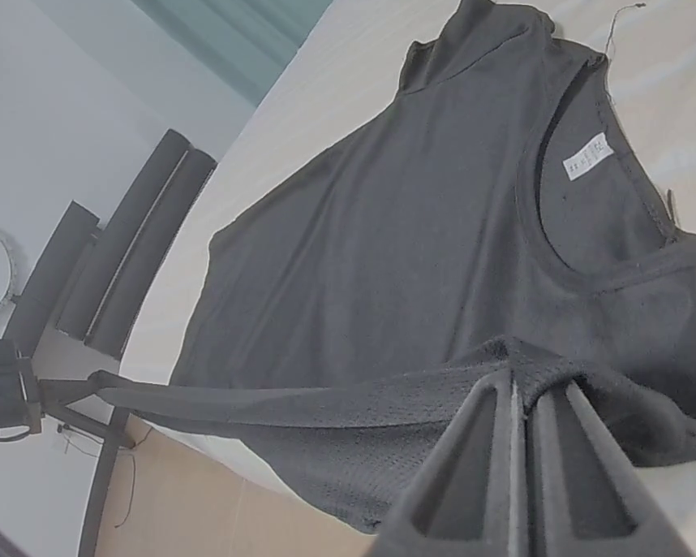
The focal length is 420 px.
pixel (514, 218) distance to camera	23.9 cm
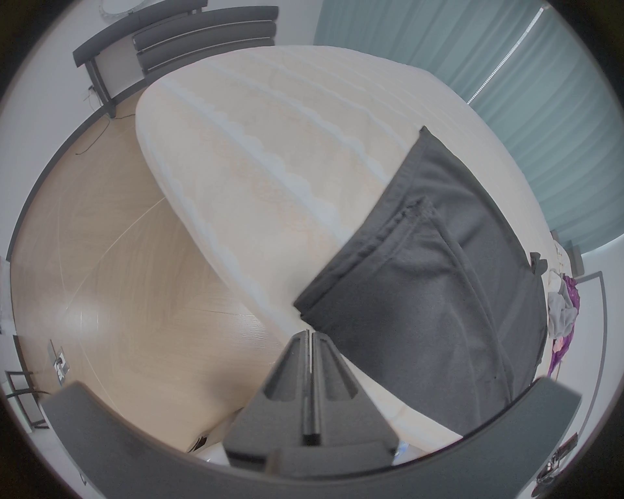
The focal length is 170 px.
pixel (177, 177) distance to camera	12.1 cm
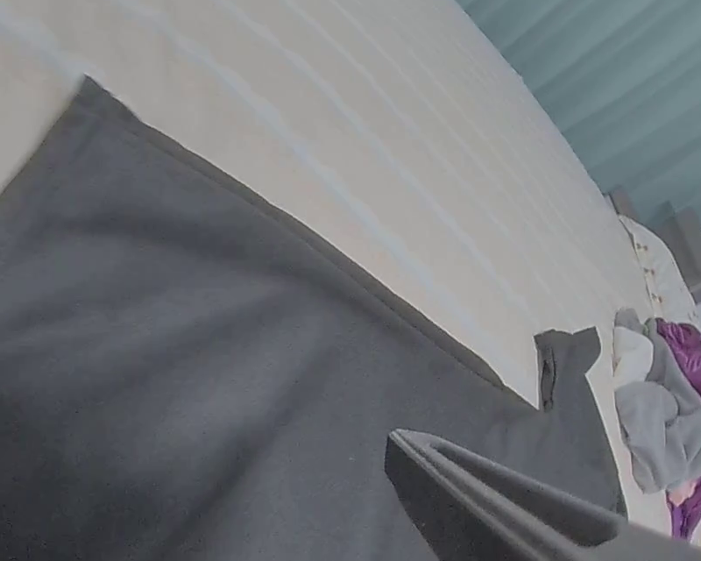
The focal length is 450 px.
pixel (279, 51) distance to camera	29.4 cm
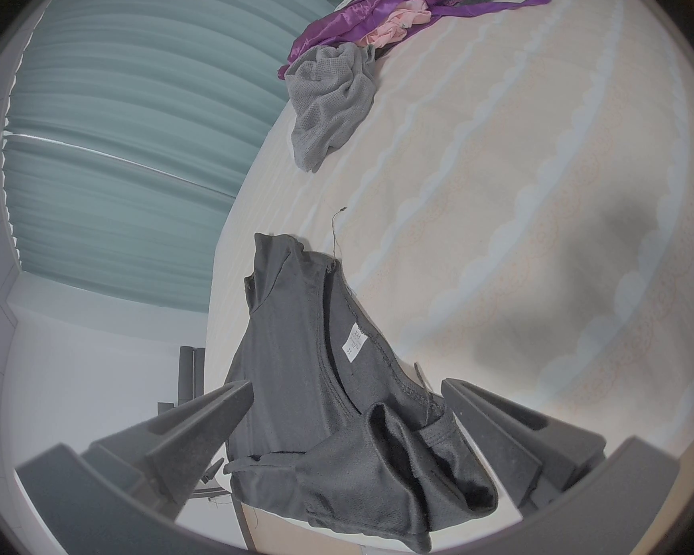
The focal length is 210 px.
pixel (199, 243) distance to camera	154.5 cm
